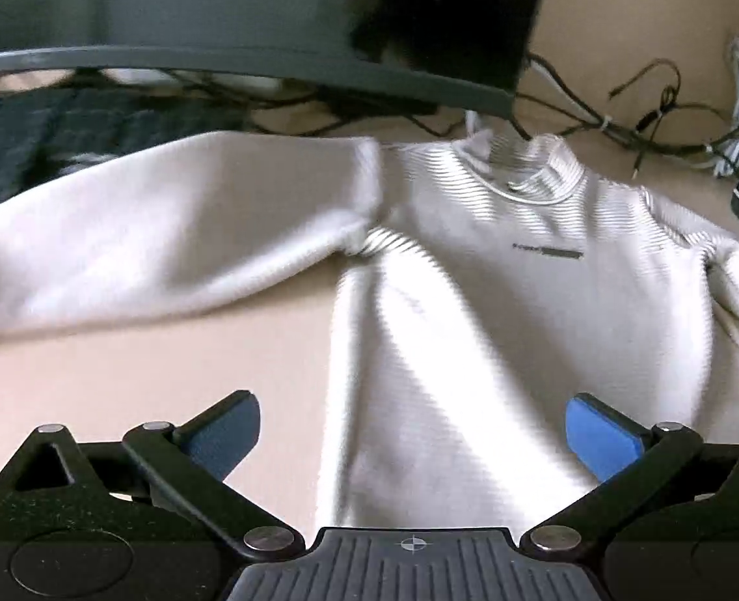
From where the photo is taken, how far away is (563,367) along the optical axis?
25.6 cm

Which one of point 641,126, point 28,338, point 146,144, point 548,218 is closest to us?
point 28,338

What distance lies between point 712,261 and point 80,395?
43.3 cm

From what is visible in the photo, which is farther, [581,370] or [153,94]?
[153,94]

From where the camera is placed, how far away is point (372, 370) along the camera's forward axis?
0.238 metres

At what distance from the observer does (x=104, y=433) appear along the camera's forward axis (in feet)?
0.651

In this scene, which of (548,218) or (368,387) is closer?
(368,387)

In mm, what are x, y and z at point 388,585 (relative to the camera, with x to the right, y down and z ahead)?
(2, 35, 53)

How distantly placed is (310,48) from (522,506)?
28.1cm

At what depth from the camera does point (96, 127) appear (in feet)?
0.947

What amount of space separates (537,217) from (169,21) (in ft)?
0.982

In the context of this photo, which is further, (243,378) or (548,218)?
(548,218)

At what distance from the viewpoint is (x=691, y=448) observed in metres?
0.079

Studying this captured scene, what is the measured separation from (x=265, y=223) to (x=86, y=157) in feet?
0.458

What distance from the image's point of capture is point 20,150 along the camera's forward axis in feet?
0.896

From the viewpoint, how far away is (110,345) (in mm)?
231

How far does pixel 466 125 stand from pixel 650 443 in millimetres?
407

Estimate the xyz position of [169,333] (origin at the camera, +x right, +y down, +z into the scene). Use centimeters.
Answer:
(-10.6, 1.8, 24.3)

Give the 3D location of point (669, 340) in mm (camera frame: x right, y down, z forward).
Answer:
(198, 29, 280)

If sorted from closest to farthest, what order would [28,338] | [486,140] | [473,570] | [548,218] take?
[473,570] → [28,338] → [548,218] → [486,140]

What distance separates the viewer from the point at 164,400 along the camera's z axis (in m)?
0.217

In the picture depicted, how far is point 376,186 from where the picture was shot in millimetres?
328

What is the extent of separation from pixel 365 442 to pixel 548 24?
0.433m
